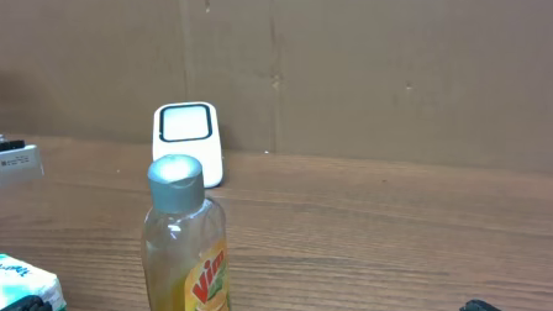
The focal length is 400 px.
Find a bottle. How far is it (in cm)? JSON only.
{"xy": [185, 249], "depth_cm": 23.4}
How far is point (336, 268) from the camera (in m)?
0.39
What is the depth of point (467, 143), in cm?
57.3
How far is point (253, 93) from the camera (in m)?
0.63
